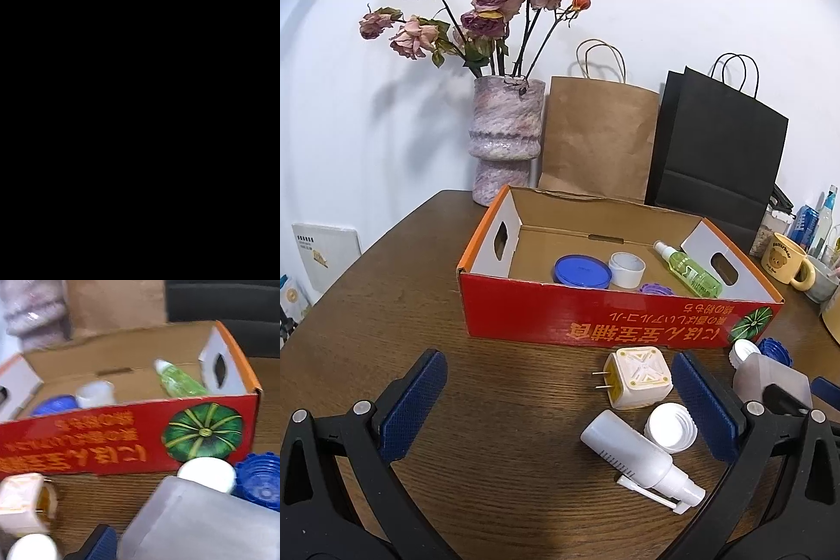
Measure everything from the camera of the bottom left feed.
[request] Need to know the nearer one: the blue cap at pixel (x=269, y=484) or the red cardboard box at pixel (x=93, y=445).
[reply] The blue cap.
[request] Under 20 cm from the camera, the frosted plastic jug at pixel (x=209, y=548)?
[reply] Yep.
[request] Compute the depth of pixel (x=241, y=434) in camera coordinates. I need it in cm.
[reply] 17.1 cm.
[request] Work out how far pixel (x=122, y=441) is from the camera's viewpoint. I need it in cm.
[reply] 18.7 cm.
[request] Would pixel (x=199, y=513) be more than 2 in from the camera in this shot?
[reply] Yep.
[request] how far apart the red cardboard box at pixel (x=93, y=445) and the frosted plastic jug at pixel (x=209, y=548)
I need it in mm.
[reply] 117 mm.
